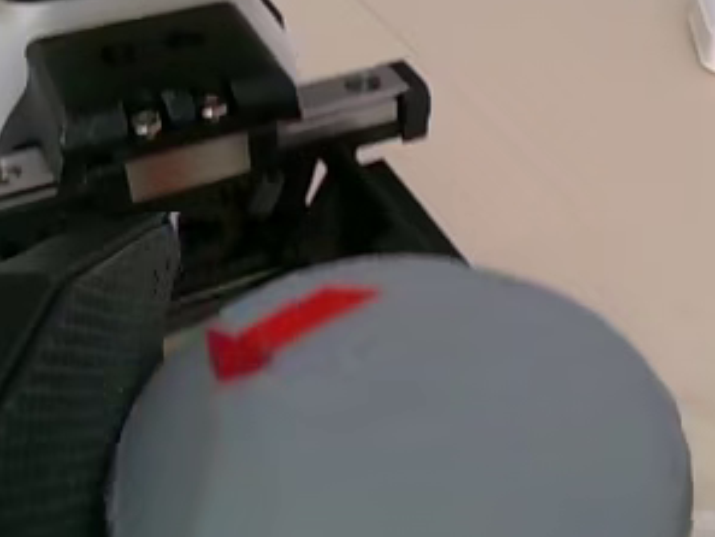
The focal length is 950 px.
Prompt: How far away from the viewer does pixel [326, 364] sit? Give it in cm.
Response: 8.8 centimetres

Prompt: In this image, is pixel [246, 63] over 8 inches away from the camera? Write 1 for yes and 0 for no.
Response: 0

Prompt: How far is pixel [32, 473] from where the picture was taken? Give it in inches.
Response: 2.7 inches

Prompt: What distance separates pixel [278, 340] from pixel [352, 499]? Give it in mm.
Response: 19 millimetres

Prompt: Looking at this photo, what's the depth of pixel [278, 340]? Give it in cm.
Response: 9.0 centimetres

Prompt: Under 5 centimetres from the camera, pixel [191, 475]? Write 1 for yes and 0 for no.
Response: 0

